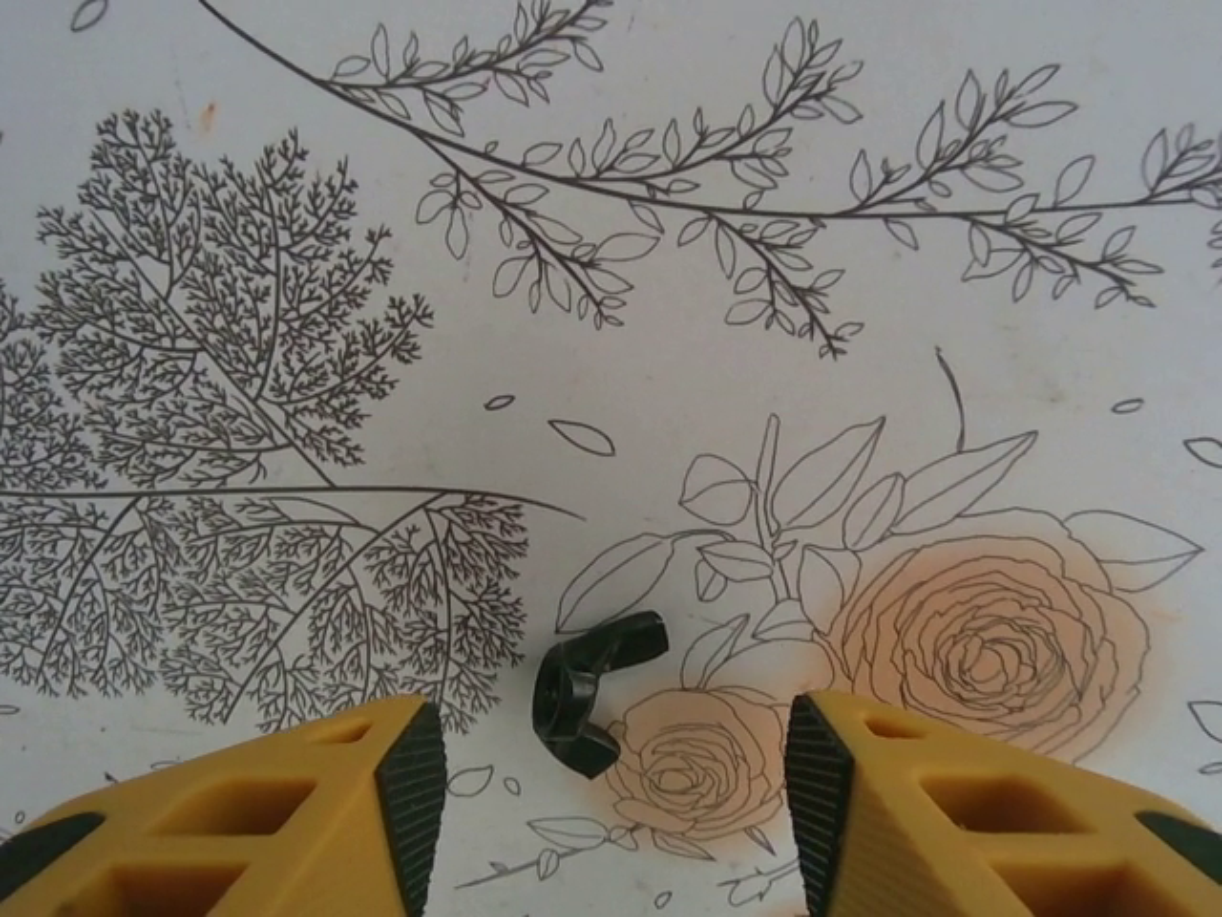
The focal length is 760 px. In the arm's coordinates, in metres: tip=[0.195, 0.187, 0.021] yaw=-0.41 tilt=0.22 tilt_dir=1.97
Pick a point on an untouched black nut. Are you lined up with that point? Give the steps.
Untouched black nut: at (589, 692)
Spot straight below the gripper: (629, 680)
Offset right in the image: about -0.004 m
Offset up in the image: about 0.002 m
Image right, in the arm's axes = (cos(yaw), sin(yaw)) = (cos(-0.41), sin(-0.41)) = (0.917, -0.399)
Image up, in the arm's axes = (-sin(yaw), cos(yaw)) = (0.399, 0.917)
Move = offset right * image right + offset up * image up = -0.004 * (0.917, -0.399) + 0.002 * (0.399, 0.917) = (-0.003, 0.003) m
Target = tip + move = (0.195, 0.187) + (-0.003, 0.003) = (0.192, 0.190) m
Distance to move = sqrt((-0.003)^2 + 0.003^2) = 0.004 m
Lined up (within 0.02 m)? 0.004 < 0.02, so yes
